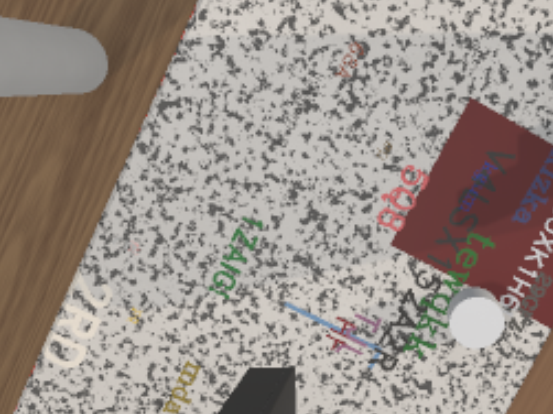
<question>Estimate depth: the surface at [289, 172]. (in metres)</question>
<answer>0.261 metres.</answer>
<question>Estimate depth: the cap at [474, 318]. (in metres)</question>
<answer>0.246 metres.</answer>
<question>Estimate depth: the surface at [217, 89]. (in metres)</question>
<answer>0.261 metres.</answer>
<question>Estimate depth: the surface at [364, 221]. (in metres)</question>
<answer>0.260 metres.</answer>
<question>Estimate depth: the surface at [360, 69]. (in metres)</question>
<answer>0.251 metres.</answer>
<question>Estimate depth: the surface at [360, 91]. (in metres)</question>
<answer>0.252 metres.</answer>
